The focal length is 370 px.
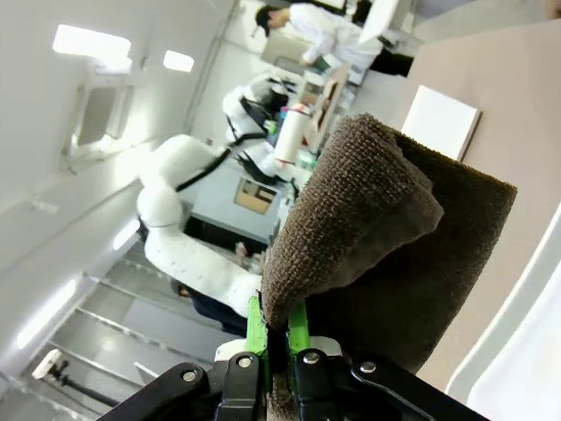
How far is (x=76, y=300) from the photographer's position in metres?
3.419

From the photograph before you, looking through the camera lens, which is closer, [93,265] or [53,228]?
[53,228]

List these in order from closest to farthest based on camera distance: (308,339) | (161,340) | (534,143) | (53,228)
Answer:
(308,339)
(534,143)
(53,228)
(161,340)

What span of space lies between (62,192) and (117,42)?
51.23 inches

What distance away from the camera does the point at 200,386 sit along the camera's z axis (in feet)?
0.335

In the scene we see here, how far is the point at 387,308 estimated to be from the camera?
155mm

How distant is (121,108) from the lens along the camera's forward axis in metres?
3.176

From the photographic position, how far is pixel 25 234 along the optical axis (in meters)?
2.264

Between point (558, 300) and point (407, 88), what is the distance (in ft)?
2.543

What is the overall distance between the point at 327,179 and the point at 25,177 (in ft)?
8.568

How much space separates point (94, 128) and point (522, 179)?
3.136 metres

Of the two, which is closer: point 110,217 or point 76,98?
point 76,98

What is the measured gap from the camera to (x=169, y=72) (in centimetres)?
400.7

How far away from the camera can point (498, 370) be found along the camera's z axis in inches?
12.23

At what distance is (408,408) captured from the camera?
8.8 cm

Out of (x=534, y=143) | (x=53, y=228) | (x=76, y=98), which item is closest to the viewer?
(x=534, y=143)

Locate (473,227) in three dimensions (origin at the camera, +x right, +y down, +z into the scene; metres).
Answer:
(0.084, 0.007, 0.148)

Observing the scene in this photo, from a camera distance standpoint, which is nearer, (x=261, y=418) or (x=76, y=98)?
(x=261, y=418)

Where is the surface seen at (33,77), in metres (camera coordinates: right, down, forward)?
(-1.482, -0.805, 1.804)

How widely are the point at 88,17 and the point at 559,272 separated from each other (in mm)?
2783

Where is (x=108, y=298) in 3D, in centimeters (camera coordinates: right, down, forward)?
(-188.3, 98.3, 375.2)

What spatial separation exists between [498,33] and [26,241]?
115.15 inches

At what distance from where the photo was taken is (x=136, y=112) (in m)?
3.571
